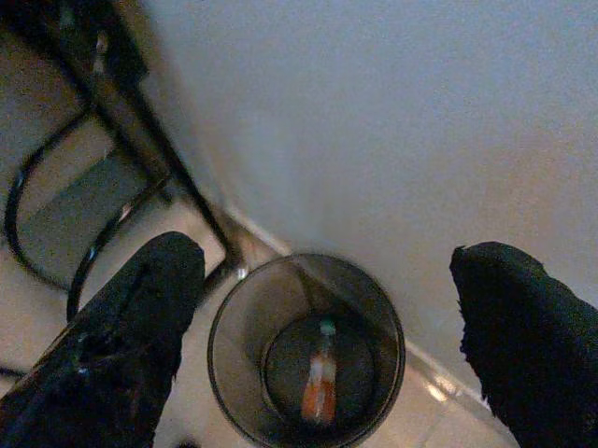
**For this image, determine the depth of the orange bottle seen at column 319, row 384. In metres, please. No need to be exact.**
Close to 0.63 m.

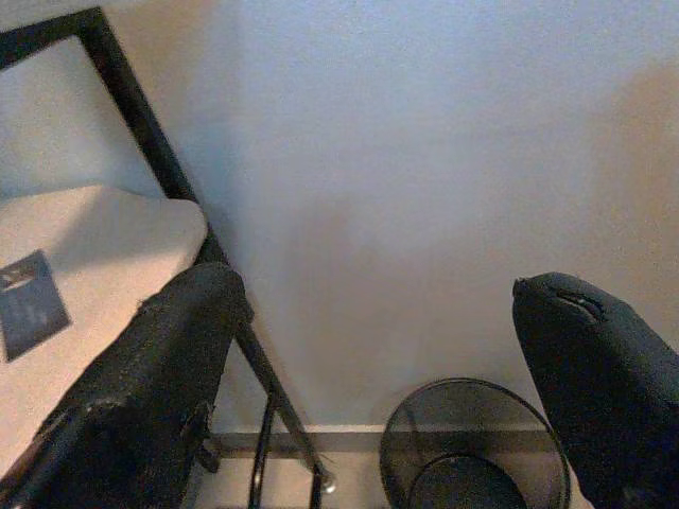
**For this image, determine the depth of the spot at column 332, row 97. In metres, please. No need to be exact.**
Close to 0.39 m.

